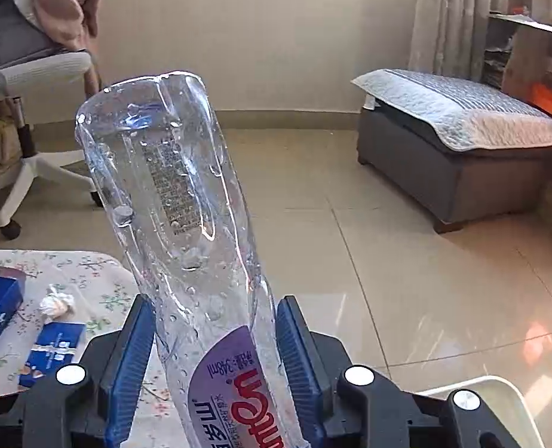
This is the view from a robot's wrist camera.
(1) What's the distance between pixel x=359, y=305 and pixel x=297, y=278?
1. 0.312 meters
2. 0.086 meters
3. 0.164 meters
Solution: 3
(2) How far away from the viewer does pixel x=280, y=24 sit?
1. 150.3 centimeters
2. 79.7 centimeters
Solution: 1
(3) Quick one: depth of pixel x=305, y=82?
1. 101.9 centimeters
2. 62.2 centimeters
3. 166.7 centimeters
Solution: 3
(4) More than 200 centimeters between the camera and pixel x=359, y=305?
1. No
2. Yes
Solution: 1
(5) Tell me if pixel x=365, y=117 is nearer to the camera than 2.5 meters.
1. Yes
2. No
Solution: 1
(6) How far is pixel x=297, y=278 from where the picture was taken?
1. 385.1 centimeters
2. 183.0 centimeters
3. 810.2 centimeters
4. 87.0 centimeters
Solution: 4
